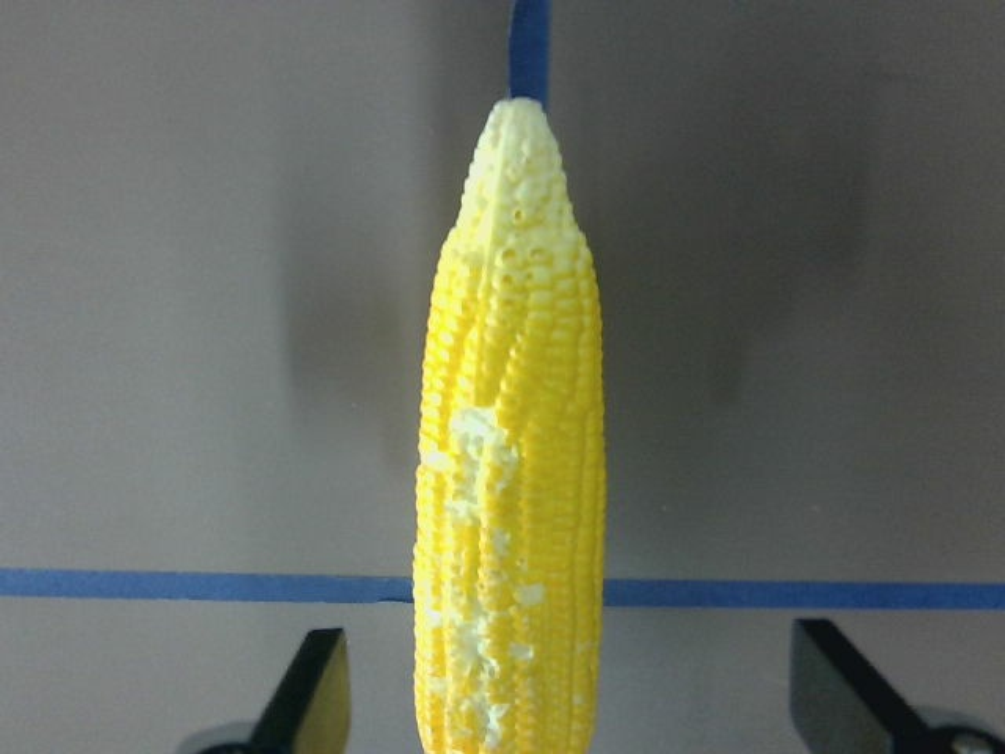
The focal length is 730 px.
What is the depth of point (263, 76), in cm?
18.8
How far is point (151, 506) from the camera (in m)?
0.223
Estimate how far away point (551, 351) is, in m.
0.165
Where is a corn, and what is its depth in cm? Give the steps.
Position in the image: (511, 486)
Opposite edges: (421, 424), (602, 430)
Span in pixels = √((602 - 421)² + (430 - 424)²) = 181 px
Real span ≈ 4.4 cm
Depth = focal length · real span / span in pixels = 730 · 4.4 / 181 = 17.7 cm
